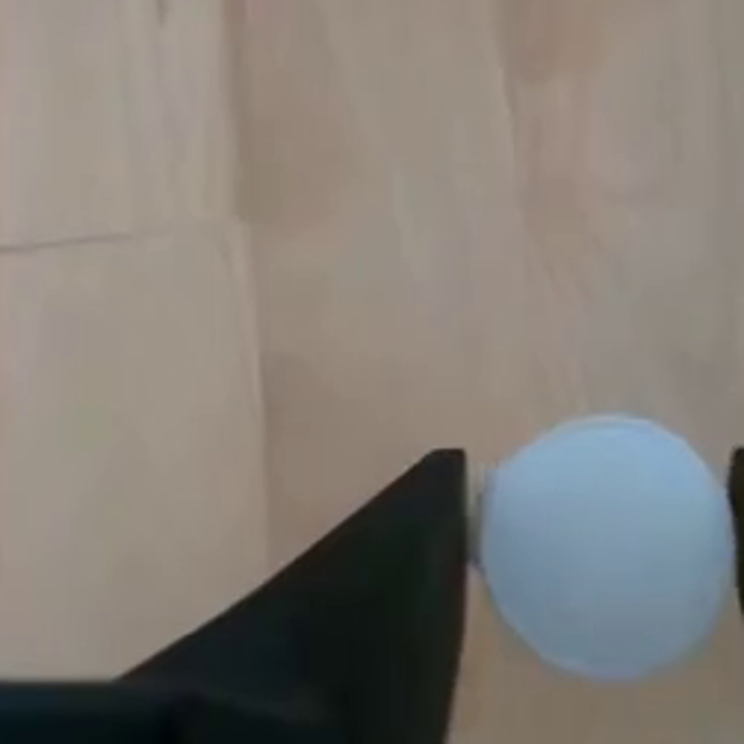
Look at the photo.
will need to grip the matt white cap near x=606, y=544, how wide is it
2.5 cm, roughly.
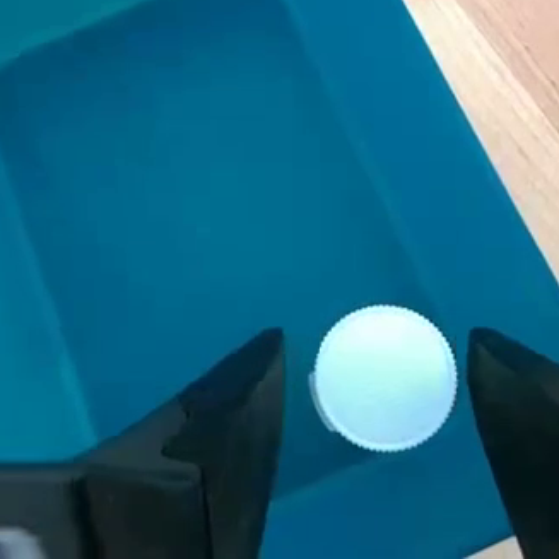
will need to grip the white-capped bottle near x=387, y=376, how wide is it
2.6 cm, roughly.
